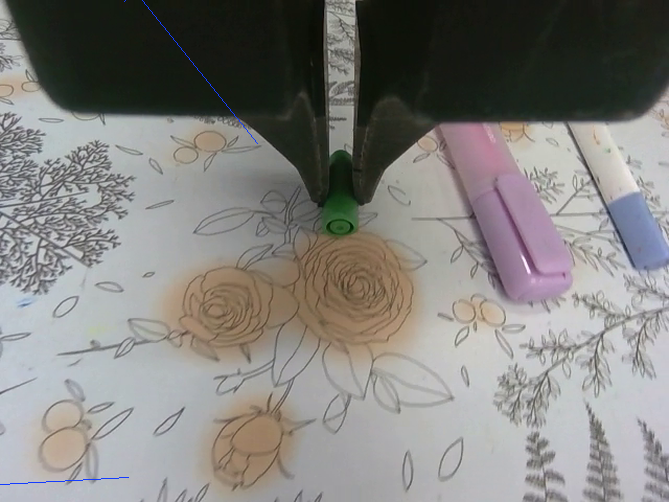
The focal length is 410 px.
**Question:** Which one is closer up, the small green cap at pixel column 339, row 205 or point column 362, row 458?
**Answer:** point column 362, row 458

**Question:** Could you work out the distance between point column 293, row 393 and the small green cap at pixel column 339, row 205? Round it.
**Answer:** 6 centimetres

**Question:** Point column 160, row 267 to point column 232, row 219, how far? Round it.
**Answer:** 3 centimetres

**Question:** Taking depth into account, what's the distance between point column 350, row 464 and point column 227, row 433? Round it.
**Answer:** 3 centimetres

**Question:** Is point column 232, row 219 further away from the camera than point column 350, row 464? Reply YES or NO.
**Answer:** YES

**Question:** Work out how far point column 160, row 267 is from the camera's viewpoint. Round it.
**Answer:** 13 centimetres

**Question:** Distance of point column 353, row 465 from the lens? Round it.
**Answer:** 11 centimetres

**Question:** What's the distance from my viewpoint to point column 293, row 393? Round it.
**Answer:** 11 centimetres

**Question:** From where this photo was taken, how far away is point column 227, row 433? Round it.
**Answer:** 11 centimetres

